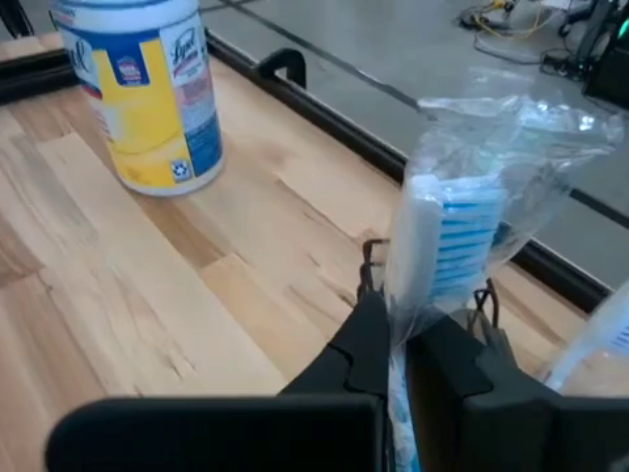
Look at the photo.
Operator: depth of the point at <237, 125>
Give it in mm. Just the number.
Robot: 533
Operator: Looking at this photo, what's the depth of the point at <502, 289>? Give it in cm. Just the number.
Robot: 36.4
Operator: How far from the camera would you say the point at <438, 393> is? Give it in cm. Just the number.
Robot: 6.7
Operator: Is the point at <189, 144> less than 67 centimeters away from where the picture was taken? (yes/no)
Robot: Yes
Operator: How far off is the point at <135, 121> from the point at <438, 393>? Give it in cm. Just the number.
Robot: 37.1
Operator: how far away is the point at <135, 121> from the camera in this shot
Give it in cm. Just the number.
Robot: 37.4
